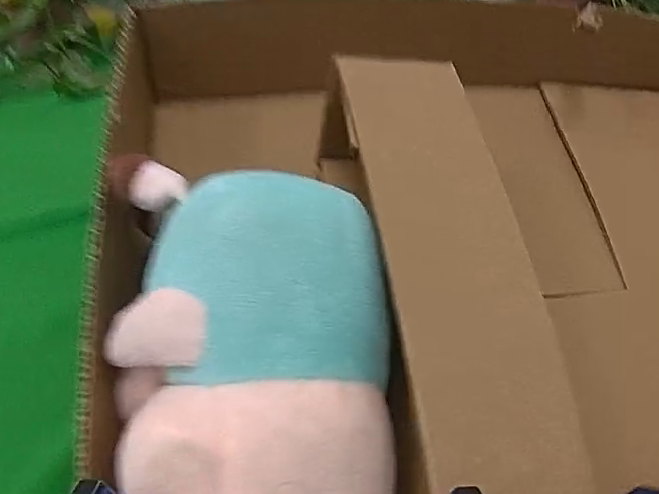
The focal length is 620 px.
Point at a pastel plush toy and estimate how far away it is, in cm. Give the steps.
Pixel: (252, 347)
Endpoints: (124, 429), (388, 420)
Size in the image = √((388 - 124)² + (429 - 420)²) = 264 px
Actual size ≈ 8.3 cm
Depth = focal length · actual size / size in the image = 620 · 8.3 / 264 = 19.5 cm
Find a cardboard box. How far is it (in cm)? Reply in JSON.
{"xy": [637, 284], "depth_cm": 32.4}
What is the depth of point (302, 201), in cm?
21.6
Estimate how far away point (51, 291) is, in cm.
43.1
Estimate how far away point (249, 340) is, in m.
0.20
